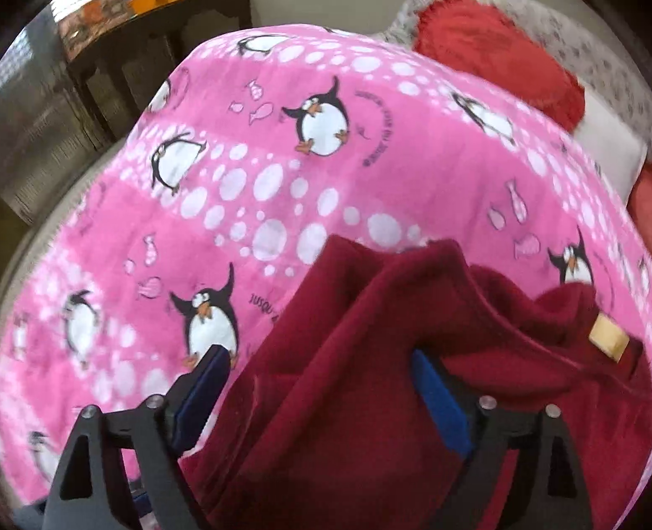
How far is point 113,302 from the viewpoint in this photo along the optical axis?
0.123 m

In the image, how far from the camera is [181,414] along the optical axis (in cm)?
6.1

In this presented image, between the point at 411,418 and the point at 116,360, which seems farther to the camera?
the point at 116,360

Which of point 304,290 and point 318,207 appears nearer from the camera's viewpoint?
point 304,290

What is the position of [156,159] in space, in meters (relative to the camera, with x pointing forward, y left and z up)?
(0.160, 0.133, 0.086)

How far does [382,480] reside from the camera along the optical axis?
0.249ft

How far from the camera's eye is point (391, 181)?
5.07 inches

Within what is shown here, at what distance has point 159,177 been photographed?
155 mm

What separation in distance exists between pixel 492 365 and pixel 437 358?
0.030 m

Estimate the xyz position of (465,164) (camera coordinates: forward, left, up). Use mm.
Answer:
(118, -76, 55)

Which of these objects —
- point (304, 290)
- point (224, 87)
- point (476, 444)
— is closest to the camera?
point (476, 444)

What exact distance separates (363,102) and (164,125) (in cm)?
17.2

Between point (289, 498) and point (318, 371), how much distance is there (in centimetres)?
6.1

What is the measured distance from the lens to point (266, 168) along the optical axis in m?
0.146

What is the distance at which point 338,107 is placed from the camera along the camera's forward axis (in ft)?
0.448

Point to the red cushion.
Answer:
(496, 51)

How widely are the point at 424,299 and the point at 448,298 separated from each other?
0.011 m

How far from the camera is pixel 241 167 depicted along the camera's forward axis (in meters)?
0.149
